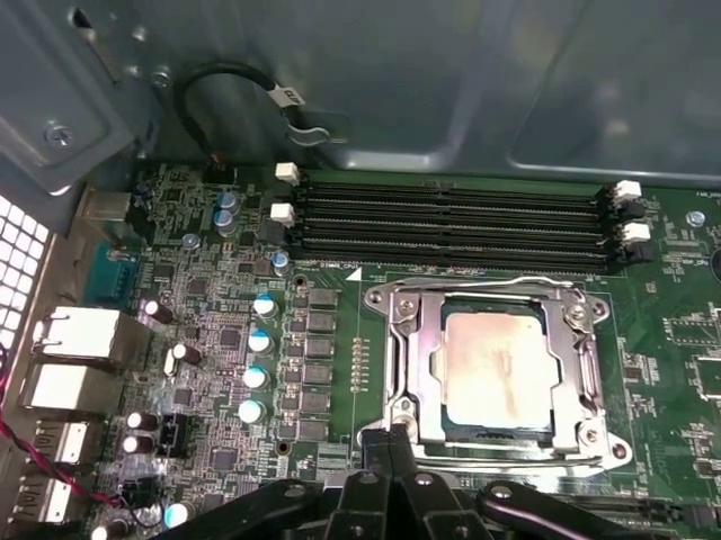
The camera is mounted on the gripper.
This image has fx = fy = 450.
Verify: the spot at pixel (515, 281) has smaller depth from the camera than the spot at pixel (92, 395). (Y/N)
N

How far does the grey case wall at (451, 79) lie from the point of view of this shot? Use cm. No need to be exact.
The grey case wall at (451, 79) sits about 16 centimeters away.

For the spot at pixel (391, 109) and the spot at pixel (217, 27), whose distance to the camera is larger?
That's the spot at pixel (391, 109).

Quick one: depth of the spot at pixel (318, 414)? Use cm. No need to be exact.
It's about 17 centimeters away.

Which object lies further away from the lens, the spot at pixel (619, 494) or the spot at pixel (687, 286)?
The spot at pixel (687, 286), it's more distant.

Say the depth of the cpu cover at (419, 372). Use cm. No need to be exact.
17 centimeters, roughly.

